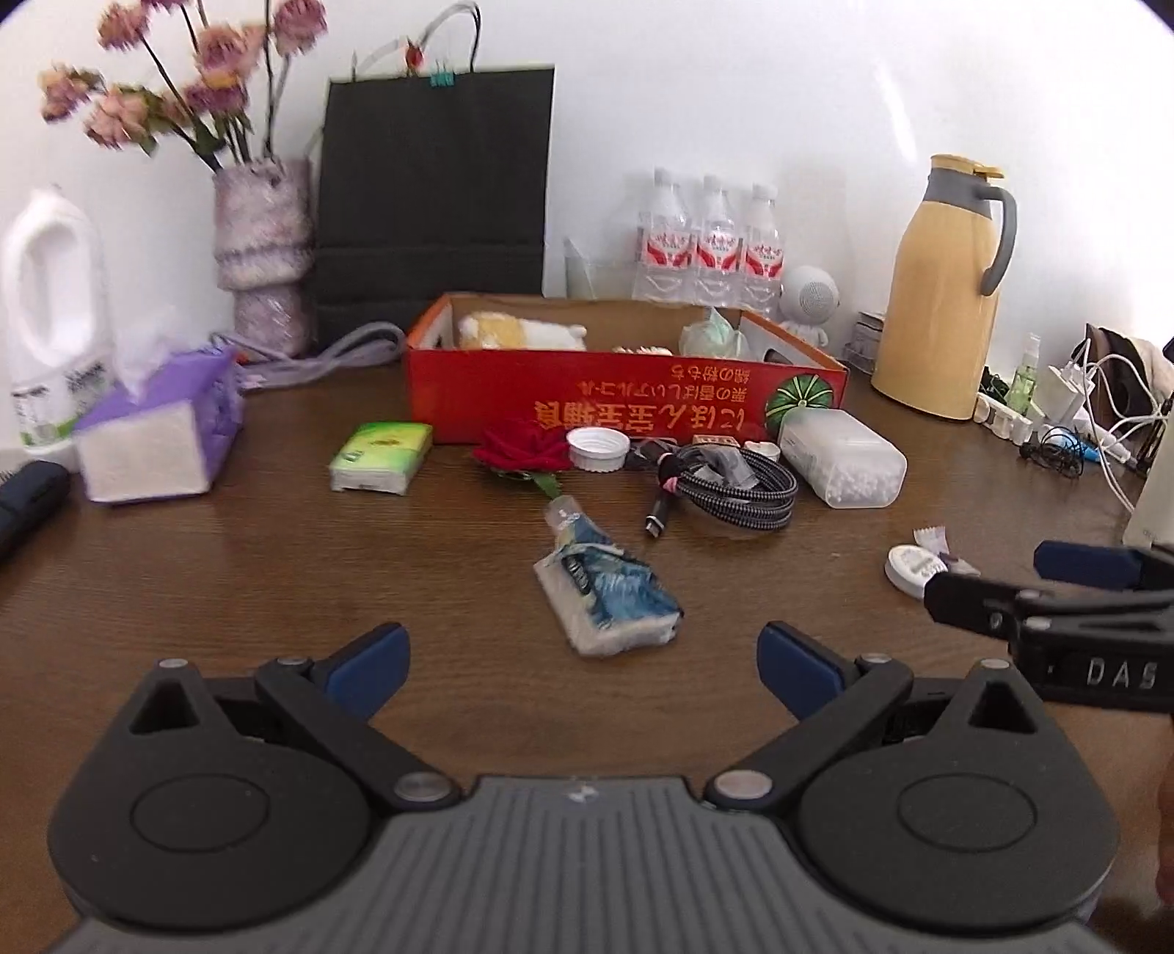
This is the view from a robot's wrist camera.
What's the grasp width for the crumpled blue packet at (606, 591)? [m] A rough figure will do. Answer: 0.04 meters.
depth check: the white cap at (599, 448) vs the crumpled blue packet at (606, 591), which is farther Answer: The white cap.
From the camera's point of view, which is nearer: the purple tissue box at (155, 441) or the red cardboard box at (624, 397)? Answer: The purple tissue box.
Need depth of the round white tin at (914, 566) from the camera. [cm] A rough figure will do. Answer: 26 centimeters.
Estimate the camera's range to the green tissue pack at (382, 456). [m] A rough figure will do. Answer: 0.32 meters.
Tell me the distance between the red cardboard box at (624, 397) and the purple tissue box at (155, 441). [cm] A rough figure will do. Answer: 32 centimeters.
